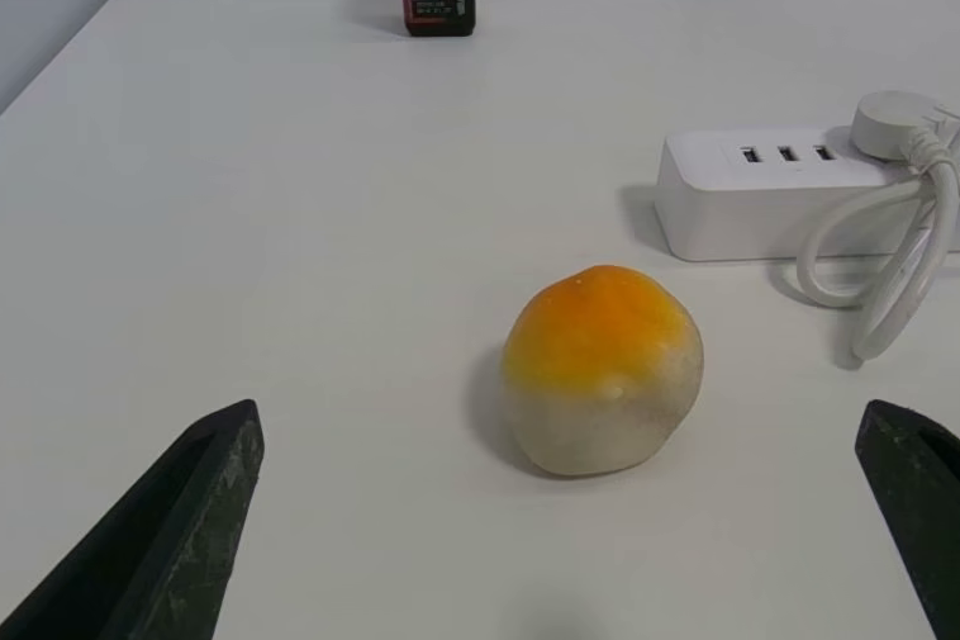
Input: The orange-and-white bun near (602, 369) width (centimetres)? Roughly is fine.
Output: Something like 6 centimetres.
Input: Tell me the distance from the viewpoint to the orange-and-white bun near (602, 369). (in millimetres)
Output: Roughly 212 millimetres.
